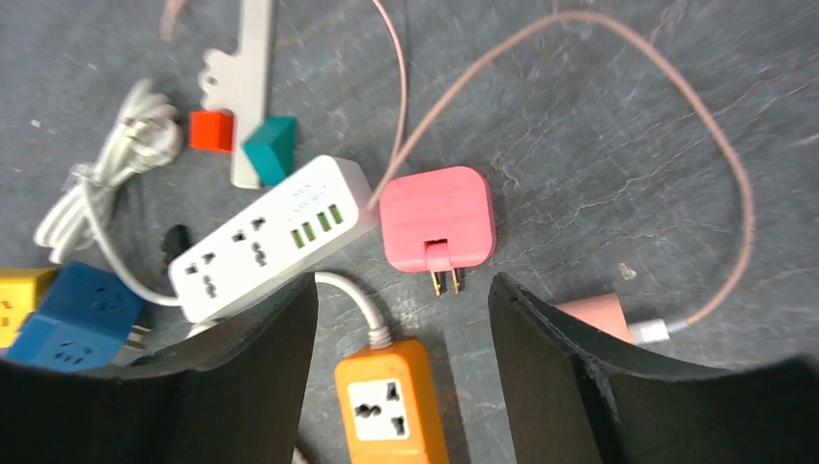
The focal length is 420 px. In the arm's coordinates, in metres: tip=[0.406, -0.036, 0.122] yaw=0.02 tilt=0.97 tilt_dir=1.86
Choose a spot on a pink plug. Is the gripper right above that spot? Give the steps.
Pink plug: at (436, 202)
Going straight down, the gripper lands at: (464, 267)
Offset right in the image ≈ -0.015 m
Offset up in the image ≈ 0.037 m
Image right, in the arm's axes = (cos(yaw), sin(yaw)) = (cos(0.02), sin(0.02)) = (1.000, 0.020)
Image up, in the arm's axes = (-sin(yaw), cos(yaw)) = (-0.020, 1.000)
Move = offset right × image right + offset up × image up = -0.015 × (1.000, 0.020) + 0.037 × (-0.020, 1.000) = (-0.016, 0.037) m
Goal = tip + move = (0.406, -0.036) + (-0.016, 0.037) = (0.390, 0.001) m
Distance to move = √((-0.016)² + 0.037²) = 0.040 m
Lined up (within 0.02 m)? 0.040 ≥ 0.02, so no
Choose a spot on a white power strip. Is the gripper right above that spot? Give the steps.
White power strip: at (311, 215)
Going straight down, the gripper lands at: (464, 267)
Offset right in the image ≈ -0.090 m
Offset up in the image ≈ 0.031 m
Image right, in the arm's axes = (cos(yaw), sin(yaw)) = (cos(0.02), sin(0.02)) = (1.000, 0.020)
Image up, in the arm's axes = (-sin(yaw), cos(yaw)) = (-0.020, 1.000)
Move = offset right × image right + offset up × image up = -0.090 × (1.000, 0.020) + 0.031 × (-0.020, 1.000) = (-0.091, 0.029) m
Goal = tip + move = (0.406, -0.036) + (-0.091, 0.029) = (0.315, -0.007) m
Distance to move = √((-0.091)² + 0.029²) = 0.096 m
Lined up (within 0.02 m)? 0.096 ≥ 0.02, so no
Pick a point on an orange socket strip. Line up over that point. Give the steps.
Orange socket strip: at (393, 427)
Going straight down, the gripper lands at: (464, 267)
Offset right in the image ≈ -0.038 m
Offset up in the image ≈ -0.090 m
Image right, in the arm's axes = (cos(yaw), sin(yaw)) = (cos(0.02), sin(0.02)) = (1.000, 0.020)
Image up, in the arm's axes = (-sin(yaw), cos(yaw)) = (-0.020, 1.000)
Move = offset right × image right + offset up × image up = -0.038 × (1.000, 0.020) + (-0.090) × (-0.020, 1.000) = (-0.036, -0.091) m
Goal = tip + move = (0.406, -0.036) + (-0.036, -0.091) = (0.370, -0.127) m
Distance to move = √((-0.036)² + (-0.091)²) = 0.098 m
Already lined up (within 0.02 m)? 0.098 ≥ 0.02, so no
